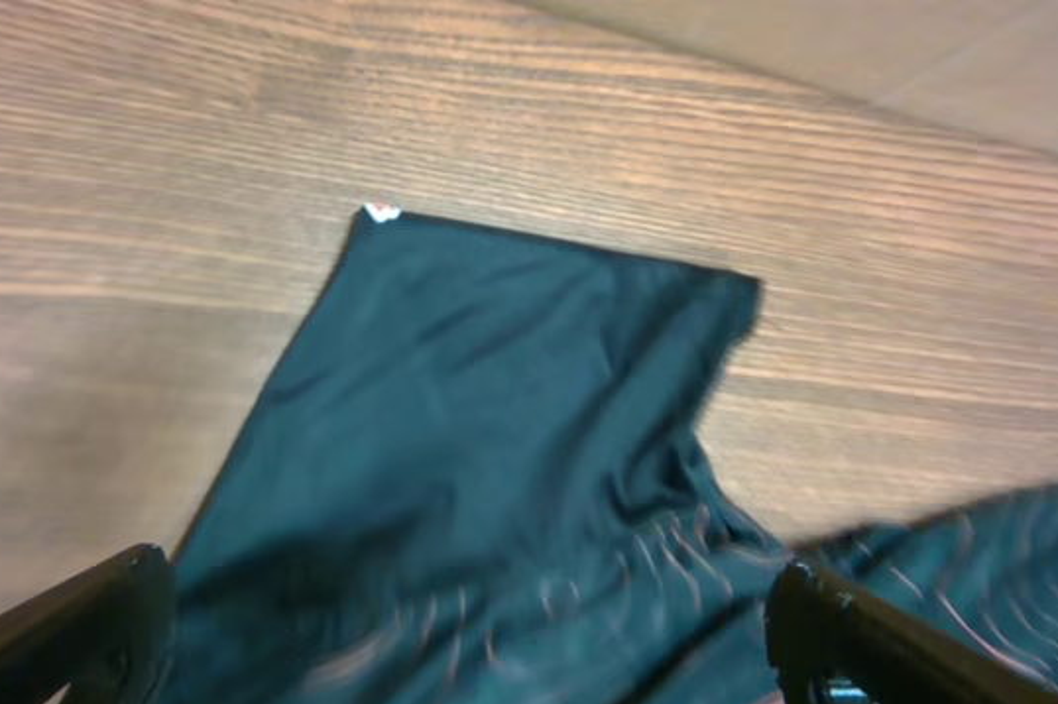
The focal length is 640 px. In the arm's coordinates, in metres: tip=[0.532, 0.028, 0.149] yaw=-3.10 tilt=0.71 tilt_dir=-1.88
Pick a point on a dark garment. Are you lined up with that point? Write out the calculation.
Dark garment: pixel (470, 543)
Spot straight below the gripper: (357, 525)
Error right in the image ≈ 0.045 m
Error up in the image ≈ -0.008 m
Image right, in the arm's axes = (cos(yaw), sin(yaw)) = (cos(-3.10), sin(-3.10)) = (-0.999, -0.042)
Image up, in the arm's axes = (-sin(yaw), cos(yaw)) = (0.042, -0.999)
Move = error right * image right + error up * image up = 0.045 * (-0.999, -0.042) + (-0.008) * (0.042, -0.999) = (-0.045, 0.006) m
Goal = tip + move = (0.532, 0.028) + (-0.045, 0.006) = (0.487, 0.034) m
Length of the move = sqrt((-0.045)^2 + 0.006^2) = 0.045 m
Lined up (within 0.02 m)? 0.045 >= 0.02, so no
